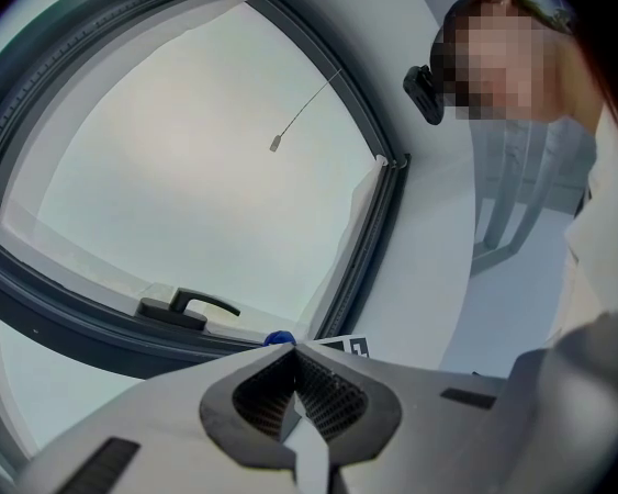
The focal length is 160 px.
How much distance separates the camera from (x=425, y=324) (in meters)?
0.352

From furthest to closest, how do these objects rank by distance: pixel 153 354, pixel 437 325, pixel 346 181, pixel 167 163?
1. pixel 346 181
2. pixel 437 325
3. pixel 167 163
4. pixel 153 354

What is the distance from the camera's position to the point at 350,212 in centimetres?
51.9

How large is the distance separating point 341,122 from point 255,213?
1.341 feet

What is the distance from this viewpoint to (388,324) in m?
0.406

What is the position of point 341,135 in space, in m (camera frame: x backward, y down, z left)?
(-0.460, -0.340, -0.105)

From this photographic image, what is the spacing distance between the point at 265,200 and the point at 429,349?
0.515m

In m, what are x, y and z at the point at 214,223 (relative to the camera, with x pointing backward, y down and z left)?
(-0.267, -0.044, 0.167)

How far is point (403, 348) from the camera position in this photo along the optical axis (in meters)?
0.353

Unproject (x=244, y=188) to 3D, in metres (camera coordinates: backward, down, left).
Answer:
(-0.296, -0.114, 0.122)

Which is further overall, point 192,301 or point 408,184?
point 408,184

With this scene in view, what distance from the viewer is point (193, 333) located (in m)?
0.215

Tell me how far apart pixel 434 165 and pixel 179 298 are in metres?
0.863

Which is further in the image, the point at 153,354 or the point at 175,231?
the point at 175,231

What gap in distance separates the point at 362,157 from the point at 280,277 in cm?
48.7

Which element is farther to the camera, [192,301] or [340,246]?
[340,246]

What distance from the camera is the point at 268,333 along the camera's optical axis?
0.377m

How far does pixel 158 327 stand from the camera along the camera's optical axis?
17.0cm

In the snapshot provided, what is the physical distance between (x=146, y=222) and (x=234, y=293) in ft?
0.679

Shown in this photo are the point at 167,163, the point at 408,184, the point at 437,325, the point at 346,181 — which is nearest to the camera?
the point at 167,163

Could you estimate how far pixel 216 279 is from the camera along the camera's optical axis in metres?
0.281

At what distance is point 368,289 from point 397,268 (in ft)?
0.353

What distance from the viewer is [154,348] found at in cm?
14.8
